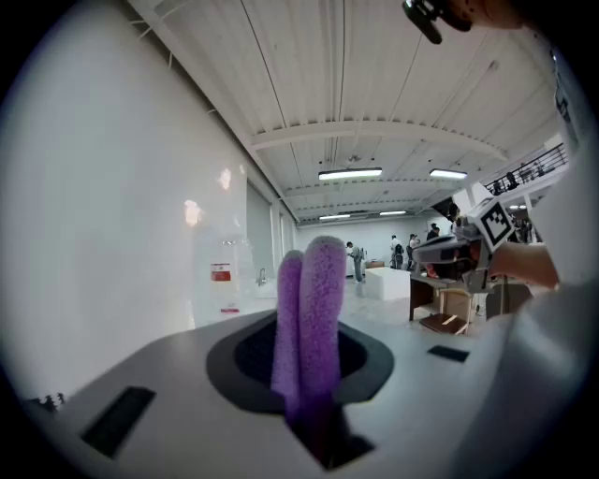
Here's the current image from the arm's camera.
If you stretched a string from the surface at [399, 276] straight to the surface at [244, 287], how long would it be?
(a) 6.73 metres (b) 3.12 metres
b
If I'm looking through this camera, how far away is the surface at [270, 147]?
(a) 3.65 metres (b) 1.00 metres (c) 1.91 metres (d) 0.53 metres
c
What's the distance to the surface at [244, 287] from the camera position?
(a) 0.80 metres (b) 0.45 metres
a
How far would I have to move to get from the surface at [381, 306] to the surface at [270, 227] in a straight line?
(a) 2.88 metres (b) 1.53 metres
a
